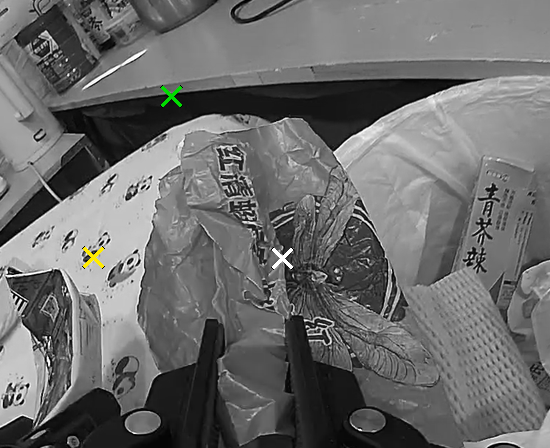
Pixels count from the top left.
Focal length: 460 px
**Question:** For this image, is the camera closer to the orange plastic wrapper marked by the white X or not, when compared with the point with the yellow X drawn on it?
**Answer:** Yes

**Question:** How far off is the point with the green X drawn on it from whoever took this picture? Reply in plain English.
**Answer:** The point with the green X drawn on it sits about 63.0 cm away.

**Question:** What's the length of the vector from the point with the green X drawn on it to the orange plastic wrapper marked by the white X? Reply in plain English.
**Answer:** That's roughly 55.0 cm.

